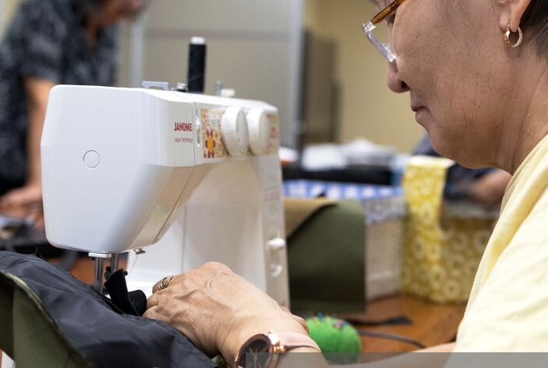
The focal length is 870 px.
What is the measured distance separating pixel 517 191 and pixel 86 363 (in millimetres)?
422

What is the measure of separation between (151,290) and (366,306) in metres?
0.66

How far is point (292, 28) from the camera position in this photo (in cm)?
492

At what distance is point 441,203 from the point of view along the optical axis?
1796mm

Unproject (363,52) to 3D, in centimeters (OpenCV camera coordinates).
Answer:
(57, -85, 560)

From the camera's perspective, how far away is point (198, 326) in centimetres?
91

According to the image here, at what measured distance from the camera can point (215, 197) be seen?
1.27 m

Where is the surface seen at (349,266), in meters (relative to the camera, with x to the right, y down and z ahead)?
(0.14, 0.15, 1.59)

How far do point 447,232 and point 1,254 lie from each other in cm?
114

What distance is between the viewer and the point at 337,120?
18.6ft

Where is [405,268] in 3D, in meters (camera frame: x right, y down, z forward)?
(0.27, 0.18, 1.84)

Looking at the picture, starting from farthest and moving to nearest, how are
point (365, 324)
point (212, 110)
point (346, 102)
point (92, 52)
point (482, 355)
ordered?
point (346, 102) > point (92, 52) > point (365, 324) > point (212, 110) > point (482, 355)

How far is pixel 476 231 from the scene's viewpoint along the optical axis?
179cm

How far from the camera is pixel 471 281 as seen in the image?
1.78 meters

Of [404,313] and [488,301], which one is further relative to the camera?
[404,313]

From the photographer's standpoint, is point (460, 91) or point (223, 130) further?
point (223, 130)

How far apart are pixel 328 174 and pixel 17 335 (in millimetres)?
1464

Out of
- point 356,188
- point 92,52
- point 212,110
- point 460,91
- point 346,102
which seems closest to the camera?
point 460,91

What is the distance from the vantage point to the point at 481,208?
69.5 inches

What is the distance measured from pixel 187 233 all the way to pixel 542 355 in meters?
0.67

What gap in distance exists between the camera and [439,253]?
1.78m

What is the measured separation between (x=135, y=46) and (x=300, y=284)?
3.95 m

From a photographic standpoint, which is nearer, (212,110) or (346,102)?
(212,110)
